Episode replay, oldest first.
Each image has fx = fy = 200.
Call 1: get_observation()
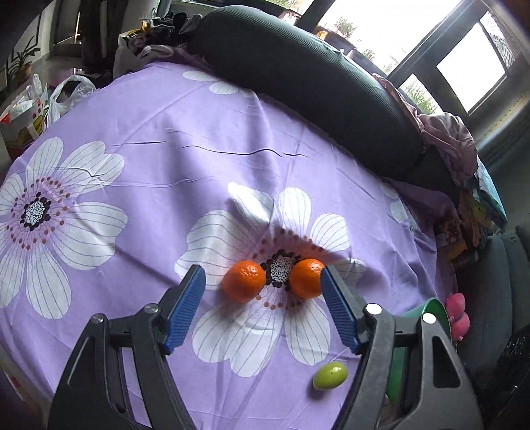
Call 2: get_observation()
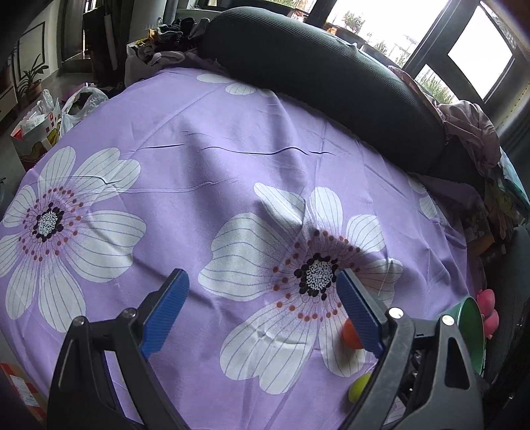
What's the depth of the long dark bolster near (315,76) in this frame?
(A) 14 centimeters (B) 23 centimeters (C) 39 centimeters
(C) 39 centimeters
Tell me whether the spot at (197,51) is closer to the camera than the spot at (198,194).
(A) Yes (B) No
(B) No
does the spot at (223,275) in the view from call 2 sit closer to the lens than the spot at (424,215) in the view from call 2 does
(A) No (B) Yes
(B) Yes
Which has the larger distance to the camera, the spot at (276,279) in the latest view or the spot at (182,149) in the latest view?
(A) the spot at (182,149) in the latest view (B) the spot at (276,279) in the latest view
(A) the spot at (182,149) in the latest view
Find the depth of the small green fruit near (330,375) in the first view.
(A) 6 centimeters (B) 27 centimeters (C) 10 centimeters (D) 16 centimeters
(D) 16 centimeters
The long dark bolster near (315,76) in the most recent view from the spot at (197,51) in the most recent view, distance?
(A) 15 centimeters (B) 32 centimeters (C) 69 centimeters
(B) 32 centimeters
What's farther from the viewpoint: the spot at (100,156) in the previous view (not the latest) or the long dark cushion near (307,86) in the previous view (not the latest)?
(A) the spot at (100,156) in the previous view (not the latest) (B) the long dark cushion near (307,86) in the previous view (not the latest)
(B) the long dark cushion near (307,86) in the previous view (not the latest)
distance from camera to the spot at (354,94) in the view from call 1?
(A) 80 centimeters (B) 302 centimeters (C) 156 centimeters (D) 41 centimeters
(D) 41 centimeters
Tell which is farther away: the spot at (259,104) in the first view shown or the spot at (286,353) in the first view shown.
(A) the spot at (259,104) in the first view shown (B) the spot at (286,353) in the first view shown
(A) the spot at (259,104) in the first view shown
